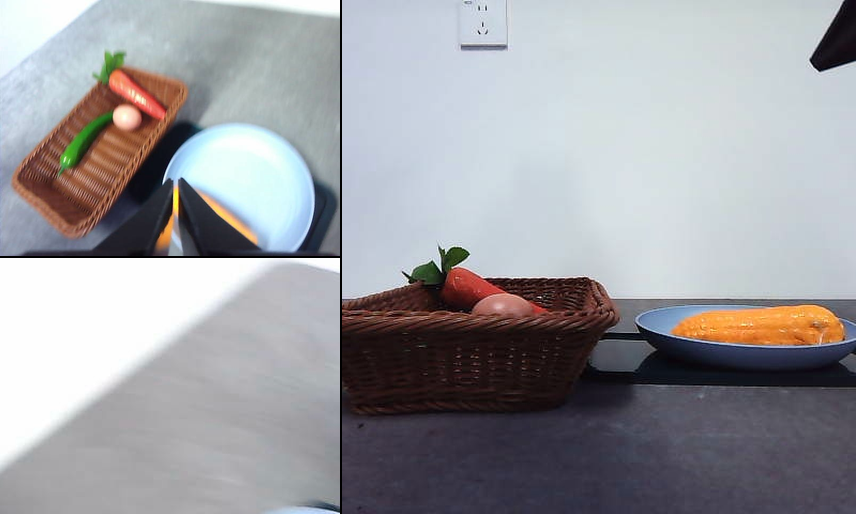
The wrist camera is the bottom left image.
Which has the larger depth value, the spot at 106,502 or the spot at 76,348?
spot at 76,348
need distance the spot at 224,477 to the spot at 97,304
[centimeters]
32.4
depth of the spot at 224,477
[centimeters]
62.0
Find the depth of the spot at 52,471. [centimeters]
66.0
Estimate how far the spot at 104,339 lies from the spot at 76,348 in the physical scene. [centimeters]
5.6
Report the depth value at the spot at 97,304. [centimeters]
74.7
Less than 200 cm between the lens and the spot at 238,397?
Yes.
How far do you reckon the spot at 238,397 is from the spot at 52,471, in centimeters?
29.2
